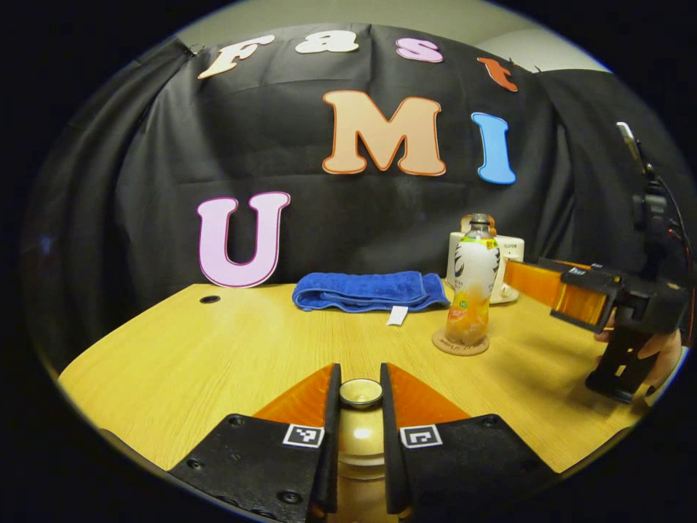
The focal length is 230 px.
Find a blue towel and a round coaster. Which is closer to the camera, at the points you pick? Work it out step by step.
Blue towel: at (358, 293), depth ≈ 49.9 cm
Round coaster: at (451, 347), depth ≈ 29.4 cm
Comparison: 29.4 < 49.9
Closer: round coaster
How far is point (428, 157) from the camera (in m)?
0.574
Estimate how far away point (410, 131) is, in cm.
54.8
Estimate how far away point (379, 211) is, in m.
0.615
